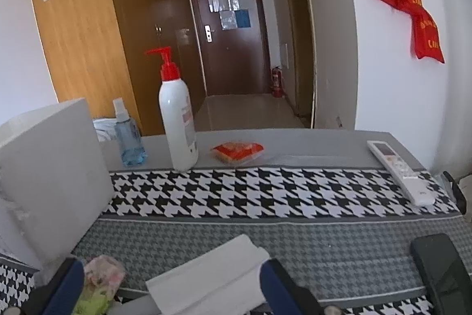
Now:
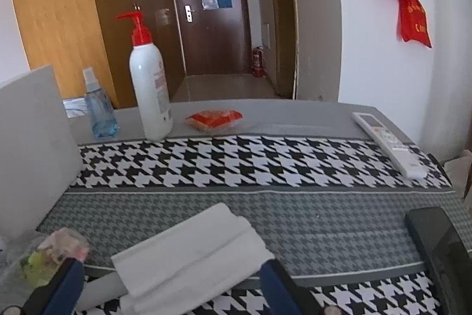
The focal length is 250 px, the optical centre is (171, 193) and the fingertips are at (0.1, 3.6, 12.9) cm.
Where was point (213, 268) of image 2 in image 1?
[235, 293]
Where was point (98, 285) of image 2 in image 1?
[132, 306]
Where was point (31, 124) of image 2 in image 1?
[68, 155]
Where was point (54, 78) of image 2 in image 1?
[88, 111]
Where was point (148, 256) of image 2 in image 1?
[178, 281]
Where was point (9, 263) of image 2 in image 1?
[46, 283]
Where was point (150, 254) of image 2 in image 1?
[180, 280]
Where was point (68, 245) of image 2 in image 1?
[106, 270]
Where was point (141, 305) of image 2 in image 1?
out of view
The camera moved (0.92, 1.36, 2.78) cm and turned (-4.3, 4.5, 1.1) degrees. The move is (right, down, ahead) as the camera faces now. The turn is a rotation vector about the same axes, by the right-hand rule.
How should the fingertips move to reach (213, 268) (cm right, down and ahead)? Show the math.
In image 1: (235, 293)
Lens distortion: too large to triangulate
Estimated depth ≈ 18.2 cm
Right of the camera ≈ 3.2 cm
Down from the camera ≈ 5.7 cm
Offset = (right, down, depth) - fingertips = (3.2, 5.7, 18.2) - (0.1, 3.6, 12.9) = (3.1, 2.1, 5.3) cm
Between the fingers? no
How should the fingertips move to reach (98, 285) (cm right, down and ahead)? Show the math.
In image 1: (132, 306)
Lens distortion: too large to triangulate
Estimated depth ≈ 18.6 cm
Right of the camera ≈ -5.9 cm
Down from the camera ≈ 7.5 cm
Offset = (right, down, depth) - fingertips = (-5.9, 7.5, 18.6) - (0.1, 3.6, 12.9) = (-6.0, 3.9, 5.7) cm
Between the fingers? no
